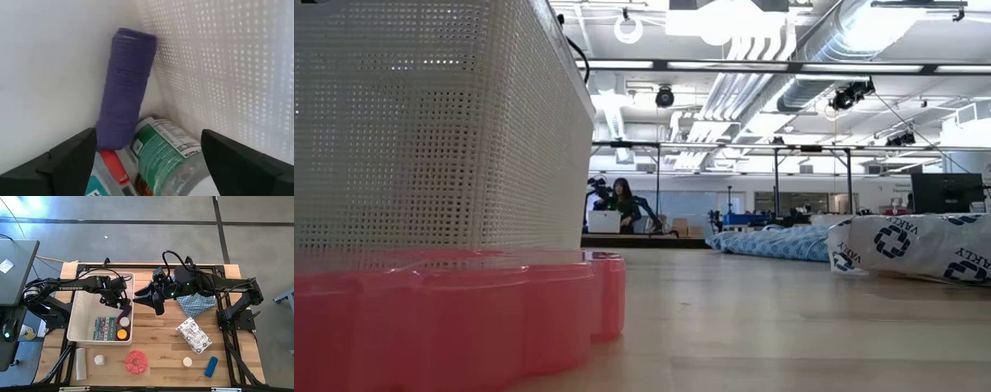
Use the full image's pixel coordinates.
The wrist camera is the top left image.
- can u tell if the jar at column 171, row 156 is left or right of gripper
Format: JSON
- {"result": "right"}
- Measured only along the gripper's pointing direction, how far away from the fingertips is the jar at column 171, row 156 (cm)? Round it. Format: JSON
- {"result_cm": 4}
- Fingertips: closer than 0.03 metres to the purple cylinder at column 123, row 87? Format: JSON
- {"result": false}
